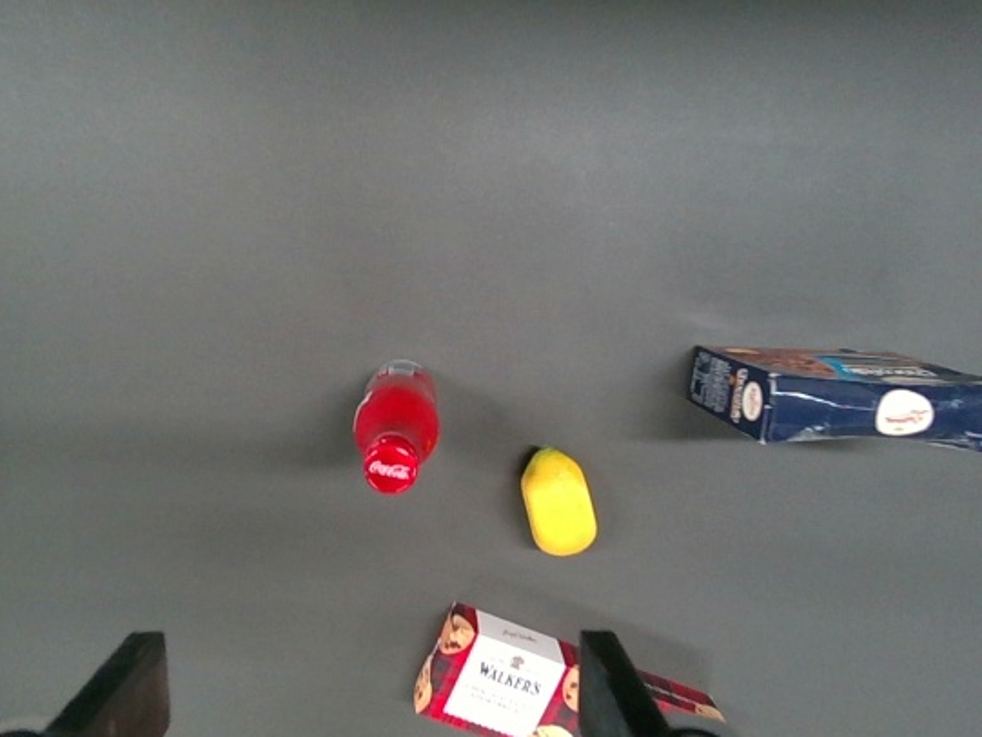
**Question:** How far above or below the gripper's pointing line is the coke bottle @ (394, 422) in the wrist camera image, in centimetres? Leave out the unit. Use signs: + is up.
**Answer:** 1.3

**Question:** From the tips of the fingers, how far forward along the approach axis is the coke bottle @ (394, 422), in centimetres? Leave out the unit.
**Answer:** 23.6

